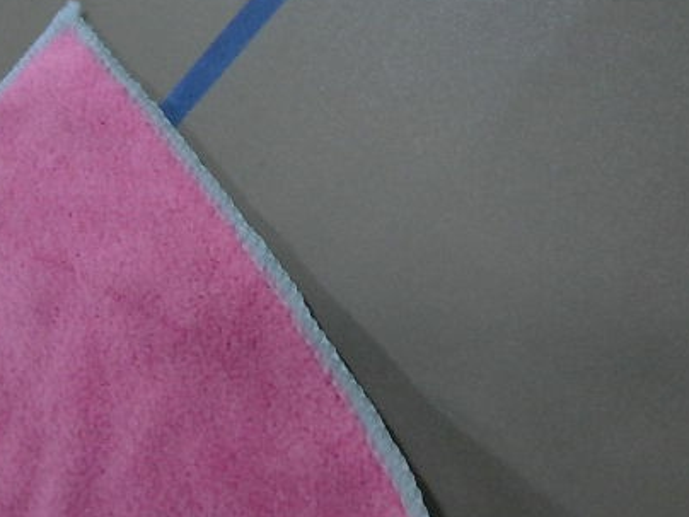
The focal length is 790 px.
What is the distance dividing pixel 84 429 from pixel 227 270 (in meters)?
0.064

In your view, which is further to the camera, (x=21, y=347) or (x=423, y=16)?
(x=21, y=347)

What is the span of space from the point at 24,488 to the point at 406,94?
6.29 inches

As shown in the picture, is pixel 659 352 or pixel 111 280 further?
pixel 111 280

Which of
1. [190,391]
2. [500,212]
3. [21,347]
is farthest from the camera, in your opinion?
[21,347]

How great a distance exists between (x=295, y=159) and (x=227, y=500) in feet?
0.308

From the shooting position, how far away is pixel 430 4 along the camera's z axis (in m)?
0.213

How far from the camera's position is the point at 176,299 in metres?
0.227

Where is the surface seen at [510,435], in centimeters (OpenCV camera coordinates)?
(3.9, 4.2, 18.3)

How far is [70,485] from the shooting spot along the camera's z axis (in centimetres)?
23.0

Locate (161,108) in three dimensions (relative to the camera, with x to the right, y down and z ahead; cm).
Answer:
(-5.6, -4.6, 24.6)

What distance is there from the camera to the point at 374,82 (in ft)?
0.707

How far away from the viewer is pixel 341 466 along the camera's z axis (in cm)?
19.6

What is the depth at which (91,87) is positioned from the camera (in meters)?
0.257

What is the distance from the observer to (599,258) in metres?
0.182

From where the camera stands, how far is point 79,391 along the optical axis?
0.235m

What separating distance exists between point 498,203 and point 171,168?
0.100m

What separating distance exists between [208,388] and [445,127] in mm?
95

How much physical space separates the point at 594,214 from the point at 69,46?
0.181 meters

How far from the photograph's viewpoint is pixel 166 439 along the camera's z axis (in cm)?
21.9

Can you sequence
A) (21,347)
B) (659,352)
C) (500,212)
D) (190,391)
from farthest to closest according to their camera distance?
1. (21,347)
2. (190,391)
3. (500,212)
4. (659,352)

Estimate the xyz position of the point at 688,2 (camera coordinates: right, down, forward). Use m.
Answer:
(0.081, -0.061, 0.183)

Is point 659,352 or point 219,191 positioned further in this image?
point 219,191
